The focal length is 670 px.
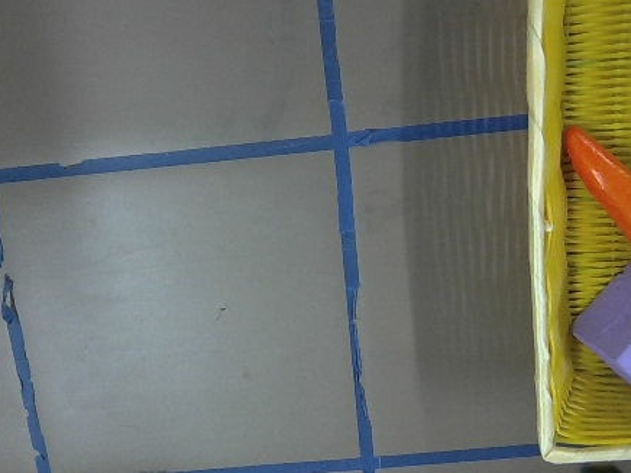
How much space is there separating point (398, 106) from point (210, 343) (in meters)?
0.21

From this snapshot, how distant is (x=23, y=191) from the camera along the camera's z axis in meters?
0.46

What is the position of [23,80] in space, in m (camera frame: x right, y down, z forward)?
(-0.192, -0.103, 0.444)

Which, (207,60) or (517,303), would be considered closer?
(207,60)

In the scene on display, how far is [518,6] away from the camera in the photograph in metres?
0.42

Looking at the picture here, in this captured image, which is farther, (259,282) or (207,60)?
(259,282)

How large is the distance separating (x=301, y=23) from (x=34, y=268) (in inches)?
9.85

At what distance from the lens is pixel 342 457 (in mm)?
497

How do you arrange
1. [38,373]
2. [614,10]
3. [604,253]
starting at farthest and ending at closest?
[38,373] > [604,253] > [614,10]

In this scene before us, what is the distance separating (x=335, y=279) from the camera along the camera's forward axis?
46.6 centimetres

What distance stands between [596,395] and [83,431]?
36.6 cm

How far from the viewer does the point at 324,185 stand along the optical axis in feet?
1.48

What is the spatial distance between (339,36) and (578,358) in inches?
10.43

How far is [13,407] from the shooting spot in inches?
19.65

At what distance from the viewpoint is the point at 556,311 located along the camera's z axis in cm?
41.0

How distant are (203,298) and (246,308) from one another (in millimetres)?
31

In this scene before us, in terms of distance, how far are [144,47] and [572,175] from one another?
290 mm

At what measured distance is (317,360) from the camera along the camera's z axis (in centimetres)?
48.0

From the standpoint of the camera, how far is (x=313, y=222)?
1.499ft

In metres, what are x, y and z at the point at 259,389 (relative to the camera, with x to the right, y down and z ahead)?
(-0.040, 0.111, 0.487)

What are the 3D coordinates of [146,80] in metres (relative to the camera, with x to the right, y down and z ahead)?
(-0.110, -0.102, 0.440)

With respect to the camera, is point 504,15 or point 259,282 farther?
point 259,282

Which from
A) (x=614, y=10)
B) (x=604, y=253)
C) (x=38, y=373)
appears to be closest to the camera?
(x=614, y=10)
